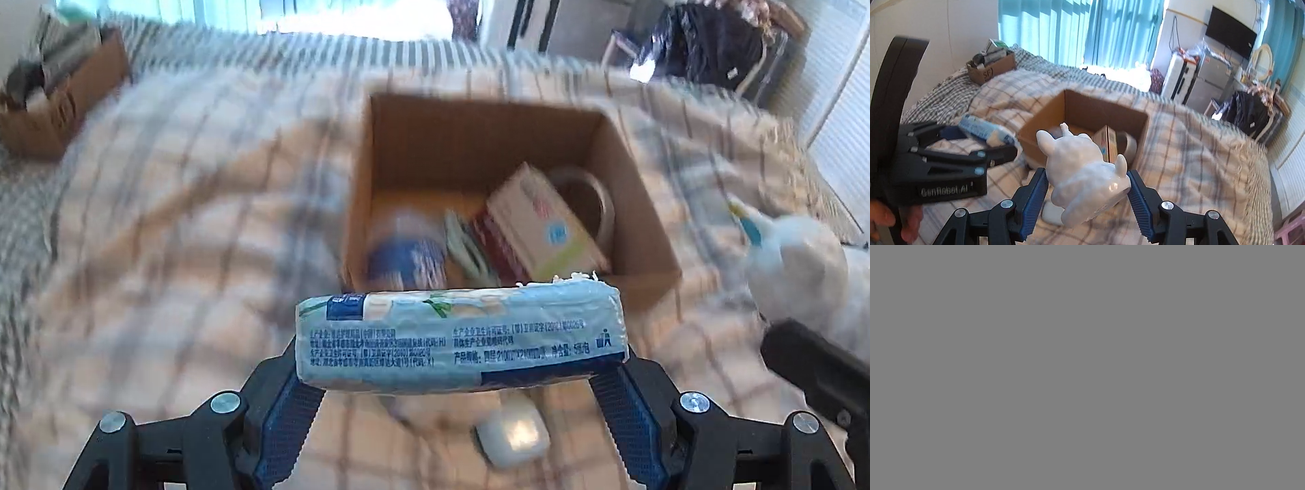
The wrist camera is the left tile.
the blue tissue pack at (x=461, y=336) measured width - 2.2 cm
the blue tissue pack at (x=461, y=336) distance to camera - 8.4 cm
